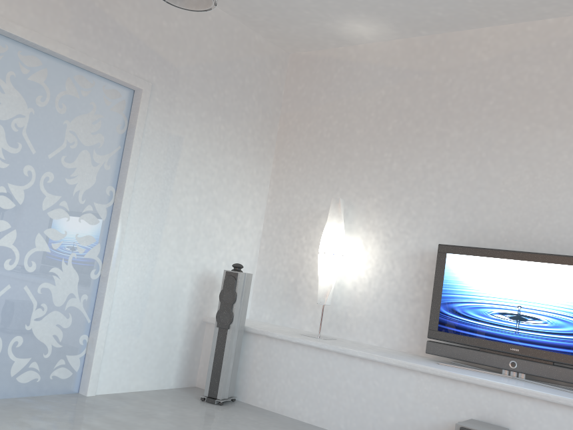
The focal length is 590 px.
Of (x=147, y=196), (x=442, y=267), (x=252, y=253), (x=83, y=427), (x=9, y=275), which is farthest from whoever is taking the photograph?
(x=252, y=253)

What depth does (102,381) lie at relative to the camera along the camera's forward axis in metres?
4.76

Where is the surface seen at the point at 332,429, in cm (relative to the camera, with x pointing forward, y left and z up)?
(461, -36, -167)

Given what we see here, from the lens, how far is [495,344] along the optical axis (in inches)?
170

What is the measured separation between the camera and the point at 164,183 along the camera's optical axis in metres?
5.13

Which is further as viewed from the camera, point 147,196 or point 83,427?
point 147,196

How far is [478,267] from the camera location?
4489mm

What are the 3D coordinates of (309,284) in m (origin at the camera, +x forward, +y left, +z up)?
(5.71, -0.22, -0.67)

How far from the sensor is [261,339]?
17.0 feet

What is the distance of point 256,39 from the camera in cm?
595

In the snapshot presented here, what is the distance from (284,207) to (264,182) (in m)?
0.35

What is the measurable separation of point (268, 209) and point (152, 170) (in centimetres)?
153

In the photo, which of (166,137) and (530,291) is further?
(166,137)

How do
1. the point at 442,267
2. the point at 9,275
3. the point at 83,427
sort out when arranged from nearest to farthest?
the point at 83,427, the point at 9,275, the point at 442,267

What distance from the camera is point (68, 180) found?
14.9 feet

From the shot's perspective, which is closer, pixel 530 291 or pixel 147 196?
pixel 530 291

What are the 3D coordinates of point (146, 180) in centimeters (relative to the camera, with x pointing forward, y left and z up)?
(498, 117, 29)

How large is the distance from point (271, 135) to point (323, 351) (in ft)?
8.04

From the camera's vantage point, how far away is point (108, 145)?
478 cm

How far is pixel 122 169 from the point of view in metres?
4.85

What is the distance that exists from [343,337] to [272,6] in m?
3.06

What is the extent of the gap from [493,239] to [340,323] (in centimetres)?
159

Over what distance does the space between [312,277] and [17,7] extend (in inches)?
131
